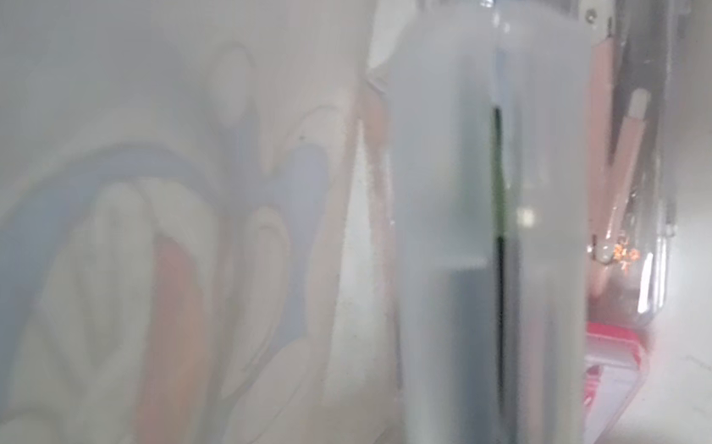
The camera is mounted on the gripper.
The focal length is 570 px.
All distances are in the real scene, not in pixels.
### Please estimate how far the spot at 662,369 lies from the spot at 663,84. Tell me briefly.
Approximately 100 millimeters.

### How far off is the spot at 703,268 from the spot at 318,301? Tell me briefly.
Roughly 156 millimeters.

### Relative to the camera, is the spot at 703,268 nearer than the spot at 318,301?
yes

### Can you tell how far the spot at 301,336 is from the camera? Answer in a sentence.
It's about 245 millimeters away.

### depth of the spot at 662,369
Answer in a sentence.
It's roughly 196 millimeters from the lens.

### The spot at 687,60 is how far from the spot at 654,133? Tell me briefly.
Around 26 millimeters.

